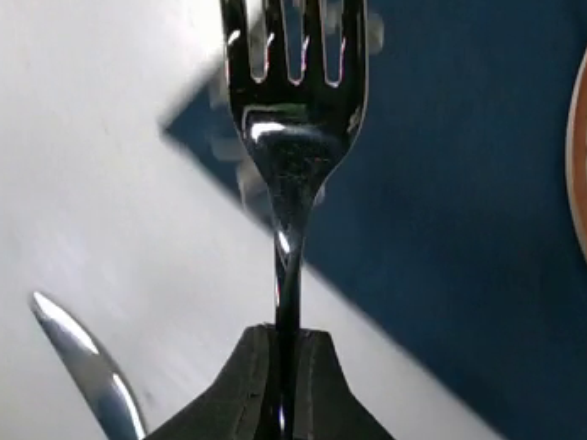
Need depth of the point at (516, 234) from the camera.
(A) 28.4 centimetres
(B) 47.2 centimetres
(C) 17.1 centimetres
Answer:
A
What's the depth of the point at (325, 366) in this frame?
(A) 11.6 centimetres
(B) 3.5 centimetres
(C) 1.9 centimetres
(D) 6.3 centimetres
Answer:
A
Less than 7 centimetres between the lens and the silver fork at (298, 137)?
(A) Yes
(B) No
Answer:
B
